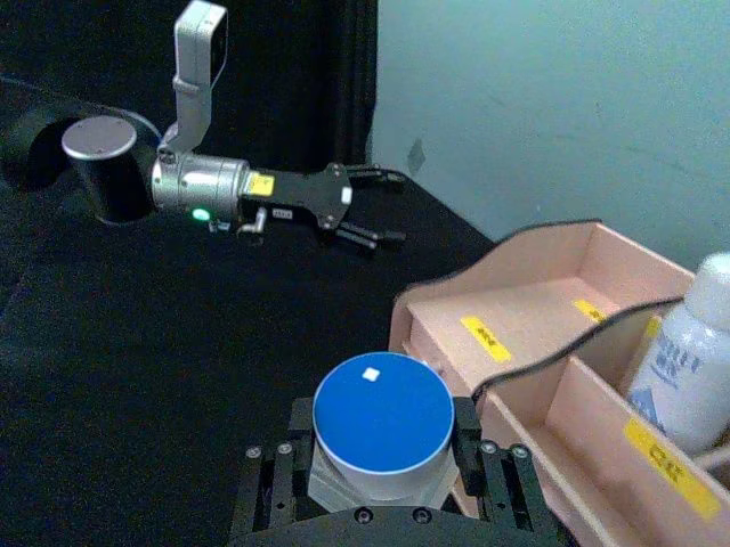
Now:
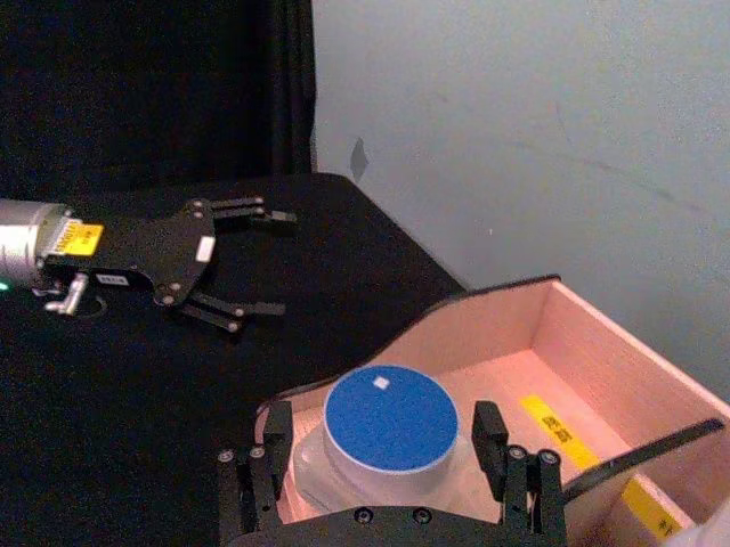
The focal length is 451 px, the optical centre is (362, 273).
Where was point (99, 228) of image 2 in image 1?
[272, 178]
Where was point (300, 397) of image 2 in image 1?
[423, 289]
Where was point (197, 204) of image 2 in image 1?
[335, 166]
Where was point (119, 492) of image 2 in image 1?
[276, 369]
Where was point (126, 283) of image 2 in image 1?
[290, 217]
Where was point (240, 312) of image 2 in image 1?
[375, 237]
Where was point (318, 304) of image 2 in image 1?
[396, 263]
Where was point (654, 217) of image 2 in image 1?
[670, 184]
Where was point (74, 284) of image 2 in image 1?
[258, 214]
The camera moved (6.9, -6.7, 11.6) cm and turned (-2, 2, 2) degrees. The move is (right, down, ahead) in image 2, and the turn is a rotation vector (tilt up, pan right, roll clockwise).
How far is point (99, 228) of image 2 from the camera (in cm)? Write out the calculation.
In image 1: (272, 178)
Lens distortion: small
With the camera's turn undone = (272, 178) rotated by (2, -2, -2) degrees = (251, 164)
Parallax in x = 251 - 99 = 152 px
Pixels from centre = 251 - 362 = -111 px
Depth = (focal length · move right - pixels from centre · move ahead) / parallax = (451 · 6.9 - (-111) · 11.6) / 152 = (3111.9 - (-1287.6)) / 152 = 4399.5 / 152 = 28.9 cm
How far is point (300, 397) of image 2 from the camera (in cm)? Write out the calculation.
In image 1: (423, 289)
Lens distortion: small
With the camera's turn undone = (423, 289) rotated by (2, -2, -2) degrees = (407, 271)
Parallax in y = 271 - 397 = -126 px
Pixels from centre = 271 - 273 = -2 px
Depth = (focal length · move down - pixels from centre · move ahead) / parallax = (451 · (-6.7) - (-2) · 11.6) / (-126) = (-3021.7 - (-23.2)) / (-126) = -2998.5 / (-126) = 23.8 cm
